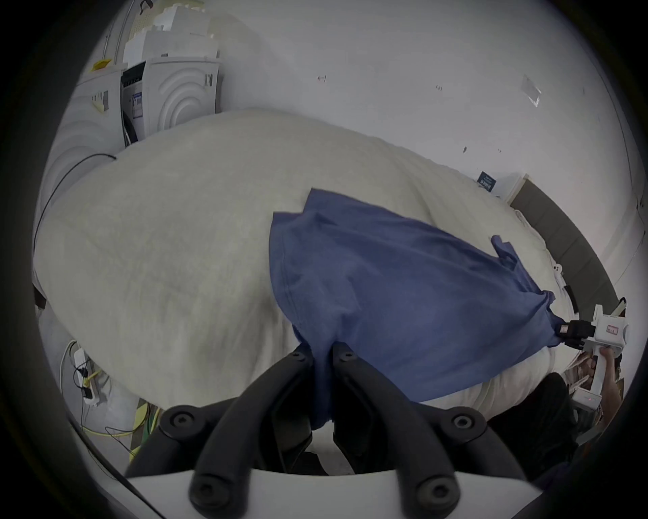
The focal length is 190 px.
Between the point at column 279, row 370 and the point at column 195, row 239, the greater distance from the camera belongs to the point at column 195, row 239.
Between the point at column 214, row 303 and the point at column 374, row 224, the greater distance from the camera belongs to the point at column 374, row 224.
Between the point at column 235, row 115 and the point at column 192, row 236, the greater distance from the camera belongs to the point at column 235, row 115.
